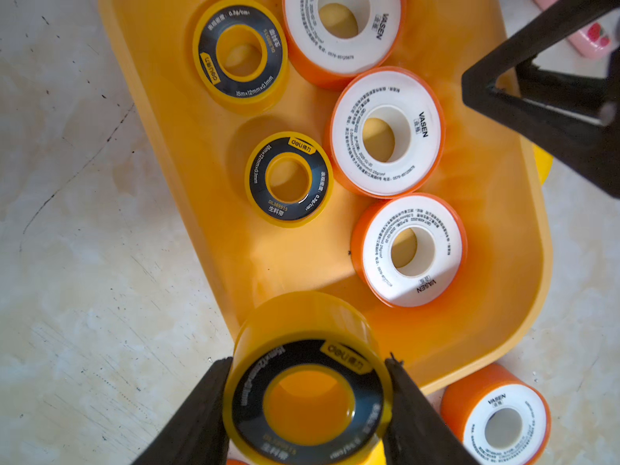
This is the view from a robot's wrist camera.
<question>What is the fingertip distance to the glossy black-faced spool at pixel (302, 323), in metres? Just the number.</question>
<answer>0.034</answer>
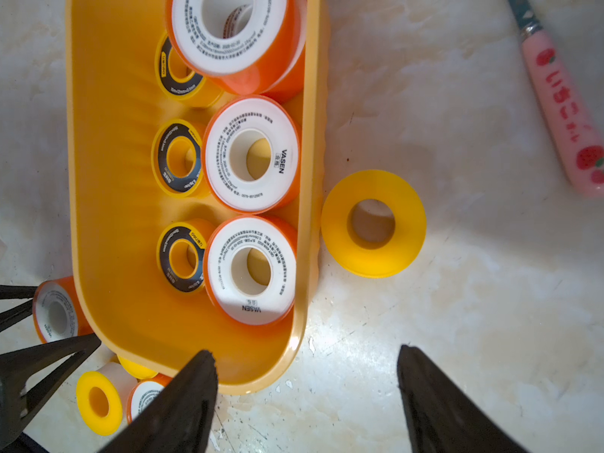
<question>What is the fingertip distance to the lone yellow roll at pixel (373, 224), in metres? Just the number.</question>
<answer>0.097</answer>
